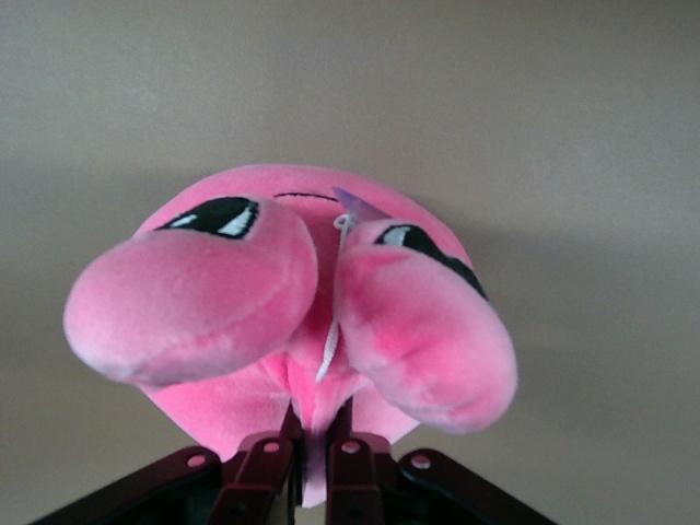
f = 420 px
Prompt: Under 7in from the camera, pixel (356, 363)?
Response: Yep.

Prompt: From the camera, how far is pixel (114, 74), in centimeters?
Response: 25.4cm.

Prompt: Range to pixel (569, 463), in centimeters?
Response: 30.7cm.

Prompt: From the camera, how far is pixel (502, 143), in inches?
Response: 10.2in.

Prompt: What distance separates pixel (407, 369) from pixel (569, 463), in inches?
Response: 11.1in.

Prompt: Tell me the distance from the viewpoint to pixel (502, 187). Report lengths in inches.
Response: 10.4in.

